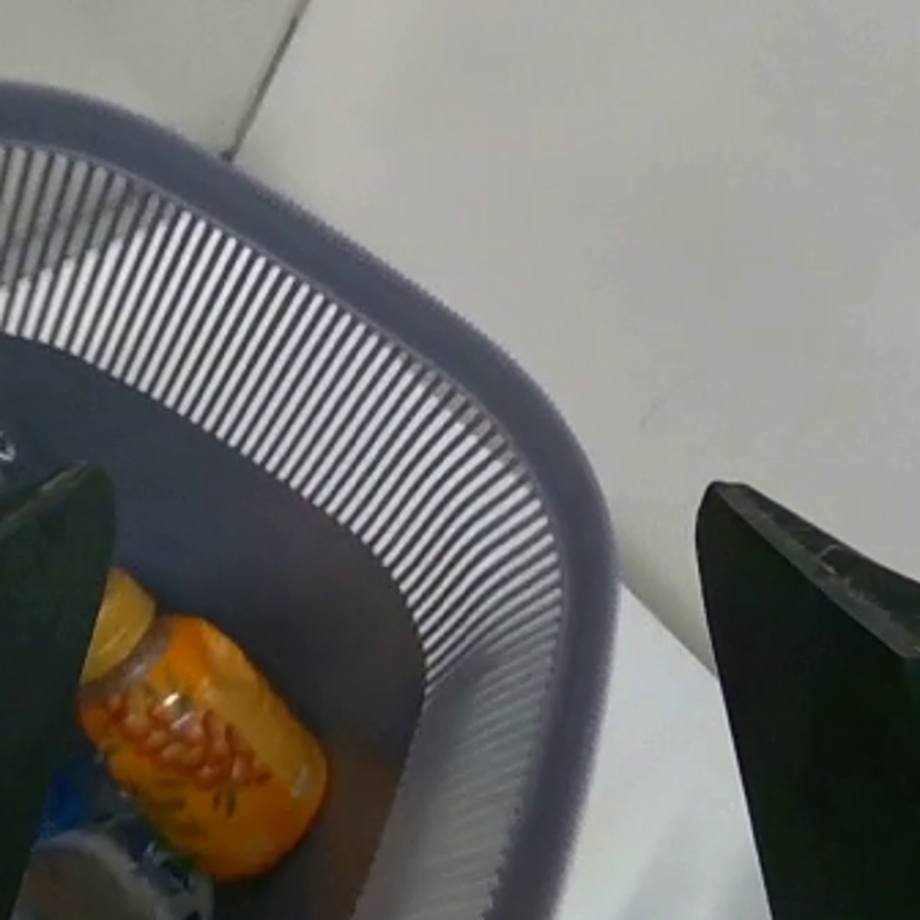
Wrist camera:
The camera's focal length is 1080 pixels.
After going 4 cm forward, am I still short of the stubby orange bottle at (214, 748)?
yep

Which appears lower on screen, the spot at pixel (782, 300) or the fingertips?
the fingertips

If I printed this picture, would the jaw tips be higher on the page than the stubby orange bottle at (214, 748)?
yep

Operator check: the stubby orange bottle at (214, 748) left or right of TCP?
left

